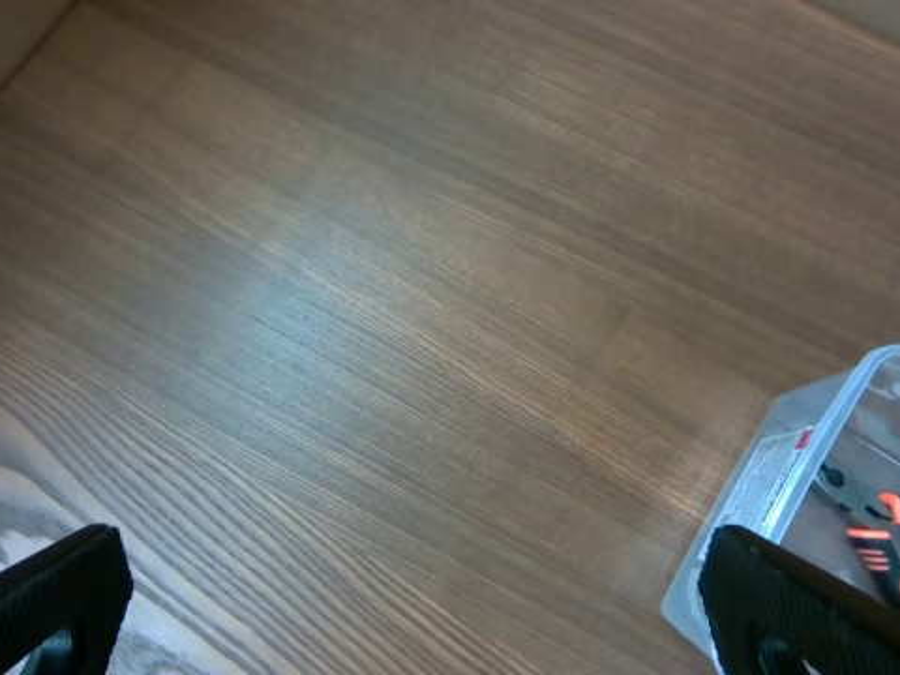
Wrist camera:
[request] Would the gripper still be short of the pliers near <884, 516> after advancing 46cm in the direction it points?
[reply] No.
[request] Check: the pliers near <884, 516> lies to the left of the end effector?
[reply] No.
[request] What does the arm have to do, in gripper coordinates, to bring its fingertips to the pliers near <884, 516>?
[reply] 28.0cm right, then 18.4cm down, then 20.9cm forward.
